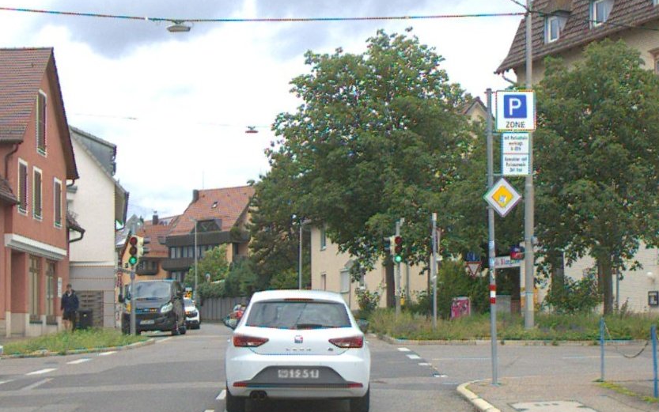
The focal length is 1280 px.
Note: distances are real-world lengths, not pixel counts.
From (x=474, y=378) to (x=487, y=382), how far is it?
5.43 ft

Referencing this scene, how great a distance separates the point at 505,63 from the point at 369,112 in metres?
12.9

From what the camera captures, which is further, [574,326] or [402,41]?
[402,41]

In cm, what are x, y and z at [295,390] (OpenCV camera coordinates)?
(-38, 197, 1423)

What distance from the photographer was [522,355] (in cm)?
2778

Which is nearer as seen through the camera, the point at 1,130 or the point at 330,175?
the point at 1,130

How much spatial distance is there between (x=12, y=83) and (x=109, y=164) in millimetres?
20534

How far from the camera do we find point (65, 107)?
4622 cm

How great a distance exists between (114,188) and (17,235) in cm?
1932

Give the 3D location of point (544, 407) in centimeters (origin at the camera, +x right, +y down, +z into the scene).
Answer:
(258, 231, 1521)

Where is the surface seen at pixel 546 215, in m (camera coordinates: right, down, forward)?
(6.29, 0.27, 37.04)

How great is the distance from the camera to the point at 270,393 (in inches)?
563

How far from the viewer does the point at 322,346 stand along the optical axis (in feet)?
47.1

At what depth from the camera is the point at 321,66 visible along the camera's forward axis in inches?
1861

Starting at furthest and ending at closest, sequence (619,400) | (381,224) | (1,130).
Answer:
(381,224) → (1,130) → (619,400)

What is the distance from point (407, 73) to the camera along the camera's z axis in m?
46.8

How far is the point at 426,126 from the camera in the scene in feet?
165

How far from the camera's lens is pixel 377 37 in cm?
4887

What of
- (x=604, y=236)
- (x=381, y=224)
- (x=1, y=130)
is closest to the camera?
(x=604, y=236)

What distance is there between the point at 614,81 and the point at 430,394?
20.9 metres

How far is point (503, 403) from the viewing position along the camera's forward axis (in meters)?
16.1

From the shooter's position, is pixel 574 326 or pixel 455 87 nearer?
pixel 574 326

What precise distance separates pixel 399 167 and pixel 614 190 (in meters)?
13.3
